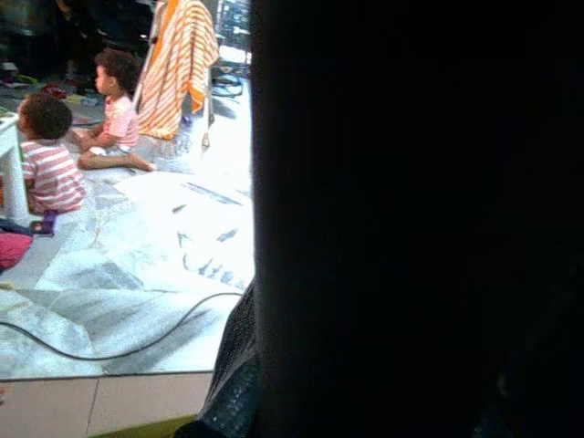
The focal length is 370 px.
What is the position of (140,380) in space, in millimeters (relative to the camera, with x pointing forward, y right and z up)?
(966, -389, -431)

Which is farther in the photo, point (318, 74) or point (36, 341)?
point (36, 341)

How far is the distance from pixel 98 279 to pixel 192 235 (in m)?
0.415

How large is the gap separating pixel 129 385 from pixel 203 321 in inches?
11.17

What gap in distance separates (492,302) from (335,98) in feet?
0.127

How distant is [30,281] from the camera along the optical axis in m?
1.145

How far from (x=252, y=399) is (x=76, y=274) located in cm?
135.1

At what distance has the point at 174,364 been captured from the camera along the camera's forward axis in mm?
1024

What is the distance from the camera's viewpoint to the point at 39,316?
1.051 meters

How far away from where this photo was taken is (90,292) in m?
1.163

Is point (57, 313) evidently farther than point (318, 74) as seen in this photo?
Yes

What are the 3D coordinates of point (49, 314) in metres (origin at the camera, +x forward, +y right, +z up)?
(1.064, -0.689, -0.286)

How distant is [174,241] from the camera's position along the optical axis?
58.49 inches

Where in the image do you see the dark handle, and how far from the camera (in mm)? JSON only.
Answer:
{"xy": [384, 227], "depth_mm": 55}

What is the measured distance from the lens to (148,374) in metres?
0.982

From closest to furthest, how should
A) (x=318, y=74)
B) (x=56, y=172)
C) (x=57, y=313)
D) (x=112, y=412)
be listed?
(x=318, y=74) → (x=112, y=412) → (x=57, y=313) → (x=56, y=172)

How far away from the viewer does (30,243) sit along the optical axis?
1.248 m

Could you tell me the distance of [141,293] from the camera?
3.970 ft
